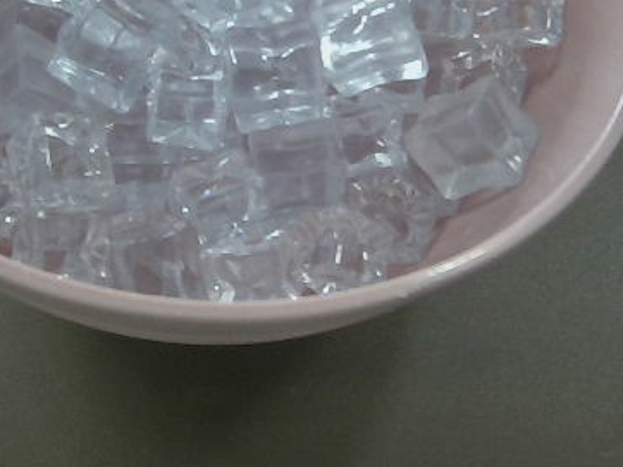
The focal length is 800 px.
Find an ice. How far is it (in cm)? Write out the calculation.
Pixel: (470, 140)
Opposite edges: (435, 96), (510, 185)
Apparent span = √((510 − 435)² + (185 − 96)²) = 116 px
Physical span ≈ 3.0 cm
Distance from the camera = focal length × physical span ÷ apparent span = 800 × 3.0 ÷ 116 = 20.7 cm
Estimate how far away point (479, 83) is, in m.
0.206
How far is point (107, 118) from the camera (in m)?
0.197
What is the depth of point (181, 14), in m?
0.207
